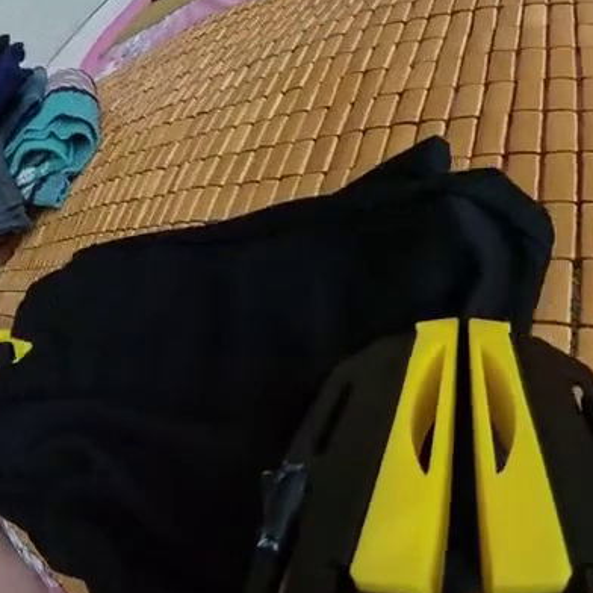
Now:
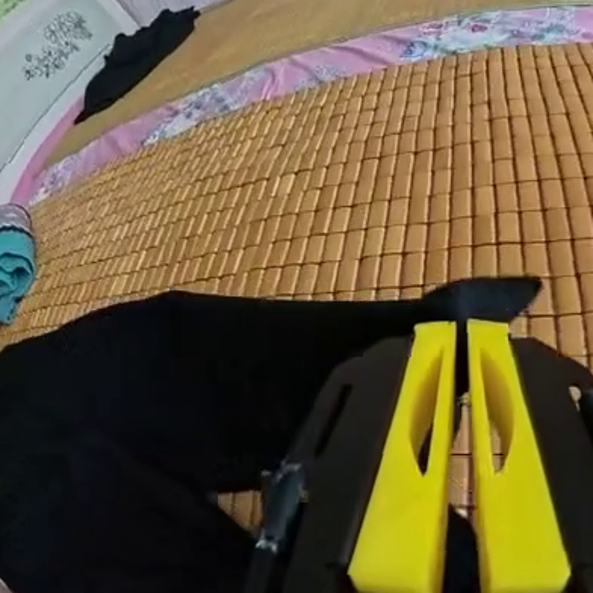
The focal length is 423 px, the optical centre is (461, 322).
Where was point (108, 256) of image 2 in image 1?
[211, 107]
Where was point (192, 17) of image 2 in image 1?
out of view
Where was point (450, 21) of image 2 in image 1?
out of view
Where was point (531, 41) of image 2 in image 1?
out of view
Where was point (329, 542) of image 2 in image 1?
on the gripper
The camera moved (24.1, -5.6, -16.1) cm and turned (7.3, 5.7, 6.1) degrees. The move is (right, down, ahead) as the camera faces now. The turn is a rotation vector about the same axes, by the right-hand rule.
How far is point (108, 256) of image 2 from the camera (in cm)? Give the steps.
Match in image 1: (211, 107)
Lens distortion: too large to triangulate
Depth by eye ~ 57.5 cm
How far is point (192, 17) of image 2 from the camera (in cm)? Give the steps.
Match in image 1: out of view, so can't triangulate
Depth by eye ~ 117.4 cm
